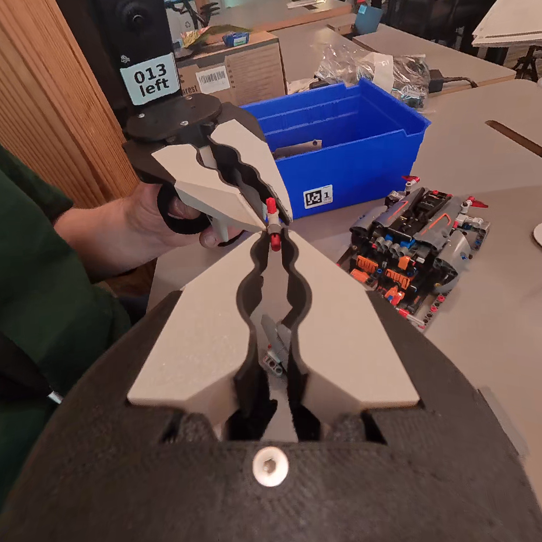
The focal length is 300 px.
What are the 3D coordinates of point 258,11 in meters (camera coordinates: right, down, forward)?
(-0.074, -1.595, 1.769)

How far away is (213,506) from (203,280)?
64 millimetres

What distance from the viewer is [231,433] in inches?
9.13

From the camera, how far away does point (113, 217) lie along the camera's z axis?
0.304 m

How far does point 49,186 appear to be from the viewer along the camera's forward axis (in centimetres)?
33.7

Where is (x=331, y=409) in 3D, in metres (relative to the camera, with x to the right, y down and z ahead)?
(0.014, 0.032, 0.070)

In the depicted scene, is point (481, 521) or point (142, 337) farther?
point (142, 337)

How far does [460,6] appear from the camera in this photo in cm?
196.7

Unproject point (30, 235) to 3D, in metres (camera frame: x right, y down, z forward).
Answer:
(-0.200, -0.030, 0.248)

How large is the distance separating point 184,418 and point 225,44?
728mm

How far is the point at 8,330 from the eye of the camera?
21.8cm

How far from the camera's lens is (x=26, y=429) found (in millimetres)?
205

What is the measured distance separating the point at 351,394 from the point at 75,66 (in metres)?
0.723

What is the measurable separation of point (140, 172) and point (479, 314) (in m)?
0.320

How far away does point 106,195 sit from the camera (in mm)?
602

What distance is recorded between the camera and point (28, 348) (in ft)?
0.728

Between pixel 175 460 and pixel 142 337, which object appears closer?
pixel 175 460

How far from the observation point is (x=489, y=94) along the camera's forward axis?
1.945 ft

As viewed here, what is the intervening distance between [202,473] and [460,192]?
475 millimetres

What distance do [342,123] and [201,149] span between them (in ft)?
1.297
